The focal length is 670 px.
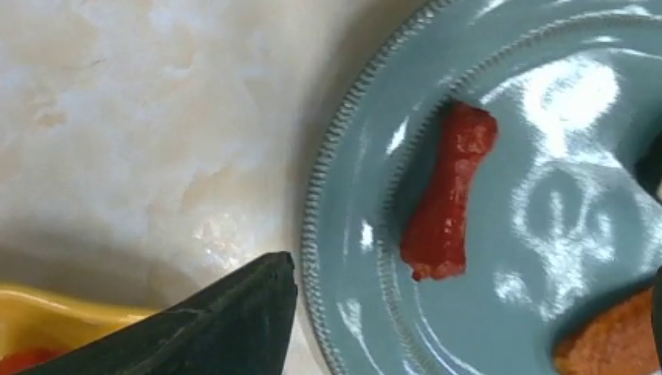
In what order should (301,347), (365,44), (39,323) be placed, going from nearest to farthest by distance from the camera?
(39,323) < (365,44) < (301,347)

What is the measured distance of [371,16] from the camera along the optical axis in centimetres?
22.9

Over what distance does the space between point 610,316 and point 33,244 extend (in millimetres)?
207

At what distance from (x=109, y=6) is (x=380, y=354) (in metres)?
0.145

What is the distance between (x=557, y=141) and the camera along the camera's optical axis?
25.2 centimetres

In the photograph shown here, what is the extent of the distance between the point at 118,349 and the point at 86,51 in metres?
0.135

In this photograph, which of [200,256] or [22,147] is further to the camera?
[200,256]

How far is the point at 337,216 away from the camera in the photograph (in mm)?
228

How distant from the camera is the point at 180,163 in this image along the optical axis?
0.226 m

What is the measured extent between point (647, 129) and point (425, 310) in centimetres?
11.5

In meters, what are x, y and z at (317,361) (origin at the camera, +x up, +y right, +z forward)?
(-0.065, -0.004, 0.256)

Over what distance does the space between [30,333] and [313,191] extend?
3.55 inches

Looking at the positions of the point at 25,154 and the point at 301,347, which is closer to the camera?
the point at 25,154

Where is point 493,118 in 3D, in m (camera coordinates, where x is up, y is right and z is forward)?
(0.026, 0.061, 0.244)

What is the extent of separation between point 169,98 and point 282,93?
3.5 cm

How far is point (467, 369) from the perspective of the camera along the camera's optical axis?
0.261 m

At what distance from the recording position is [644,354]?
0.255m

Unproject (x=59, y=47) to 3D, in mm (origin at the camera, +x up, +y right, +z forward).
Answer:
(40, -76, 211)

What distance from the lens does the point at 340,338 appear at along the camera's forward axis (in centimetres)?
24.2

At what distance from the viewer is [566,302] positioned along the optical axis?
0.875ft

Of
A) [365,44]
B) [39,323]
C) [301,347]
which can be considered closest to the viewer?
[39,323]

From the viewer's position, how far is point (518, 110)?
24.5 cm

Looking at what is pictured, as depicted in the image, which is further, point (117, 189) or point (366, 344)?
point (366, 344)
